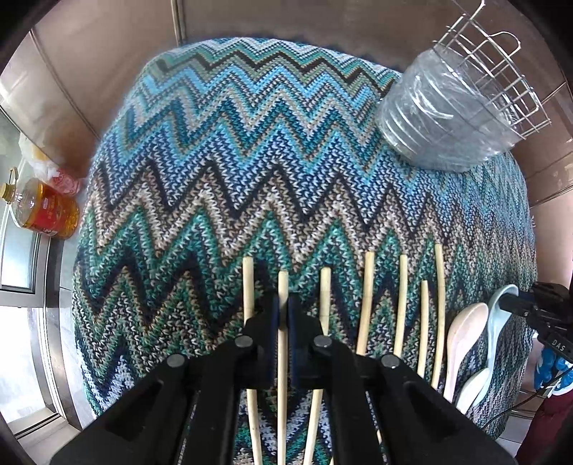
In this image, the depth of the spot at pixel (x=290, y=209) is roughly 0.13 metres.
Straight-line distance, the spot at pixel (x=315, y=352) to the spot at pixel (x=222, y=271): 0.07 metres.
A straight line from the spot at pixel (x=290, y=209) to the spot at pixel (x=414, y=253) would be 0.10 metres long.
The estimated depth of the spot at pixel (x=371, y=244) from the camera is 0.14 metres.
